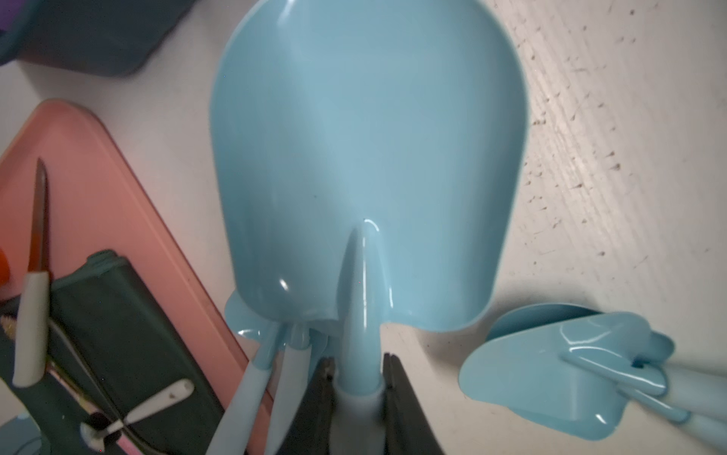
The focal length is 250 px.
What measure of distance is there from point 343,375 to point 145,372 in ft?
0.786

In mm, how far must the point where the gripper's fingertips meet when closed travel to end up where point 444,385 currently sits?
108

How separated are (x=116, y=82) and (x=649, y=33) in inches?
12.24

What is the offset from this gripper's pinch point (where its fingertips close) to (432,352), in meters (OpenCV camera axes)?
(0.048, 0.030, 0.073)

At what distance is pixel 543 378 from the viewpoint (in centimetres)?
14.4

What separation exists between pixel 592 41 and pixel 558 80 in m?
0.019

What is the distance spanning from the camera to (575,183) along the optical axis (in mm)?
133

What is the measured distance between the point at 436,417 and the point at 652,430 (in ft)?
0.403

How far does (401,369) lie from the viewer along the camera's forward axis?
0.279 ft

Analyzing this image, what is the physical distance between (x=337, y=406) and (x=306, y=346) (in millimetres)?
98

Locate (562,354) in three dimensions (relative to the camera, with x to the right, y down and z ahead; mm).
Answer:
(114, 70, 144)

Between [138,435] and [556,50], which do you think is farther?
[138,435]

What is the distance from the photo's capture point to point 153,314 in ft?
0.666

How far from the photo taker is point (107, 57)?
0.149 meters

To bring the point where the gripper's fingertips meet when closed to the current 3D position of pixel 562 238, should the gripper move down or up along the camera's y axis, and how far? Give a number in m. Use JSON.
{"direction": "up", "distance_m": 0.042}

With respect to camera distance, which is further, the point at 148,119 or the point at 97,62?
the point at 148,119

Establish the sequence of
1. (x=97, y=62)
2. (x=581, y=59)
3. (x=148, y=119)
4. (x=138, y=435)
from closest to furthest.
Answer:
(x=581, y=59), (x=97, y=62), (x=148, y=119), (x=138, y=435)

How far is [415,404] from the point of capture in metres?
0.070

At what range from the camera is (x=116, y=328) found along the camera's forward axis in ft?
0.716

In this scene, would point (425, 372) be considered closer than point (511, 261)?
No

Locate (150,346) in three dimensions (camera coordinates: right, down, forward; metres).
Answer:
(-0.173, 0.097, 0.212)

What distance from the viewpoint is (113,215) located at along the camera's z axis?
20.1cm

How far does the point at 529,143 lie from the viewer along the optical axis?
0.133 m

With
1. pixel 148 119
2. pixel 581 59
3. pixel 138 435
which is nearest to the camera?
pixel 581 59

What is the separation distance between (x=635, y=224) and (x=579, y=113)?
0.061m

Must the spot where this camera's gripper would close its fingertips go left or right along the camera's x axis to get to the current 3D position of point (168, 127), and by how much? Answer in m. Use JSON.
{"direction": "left", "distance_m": 0.132}

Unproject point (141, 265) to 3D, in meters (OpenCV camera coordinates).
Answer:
(-0.175, 0.033, 0.205)
